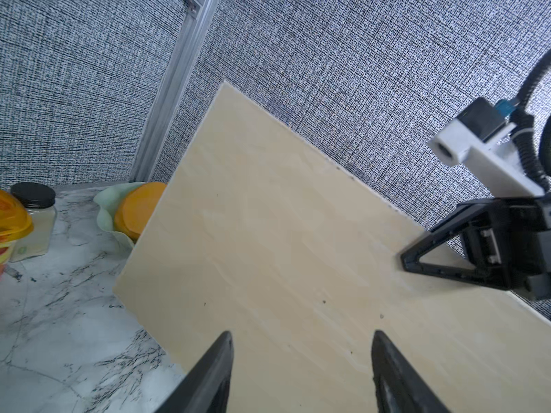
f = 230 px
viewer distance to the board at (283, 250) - 0.230 m
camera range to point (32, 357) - 0.296 m
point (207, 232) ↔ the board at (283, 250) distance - 0.085 m
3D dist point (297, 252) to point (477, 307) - 0.160 m
